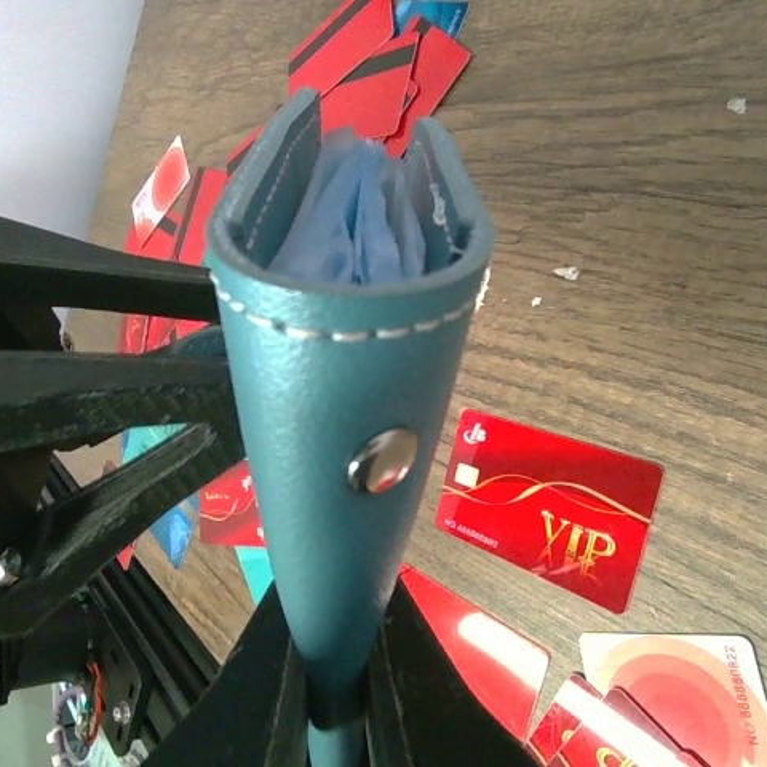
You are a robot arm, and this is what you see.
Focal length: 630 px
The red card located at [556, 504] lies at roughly two hundred thirty-five millimetres from the camera.
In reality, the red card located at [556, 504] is fifty-three millimetres wide.
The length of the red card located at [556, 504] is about eighty-three millimetres.
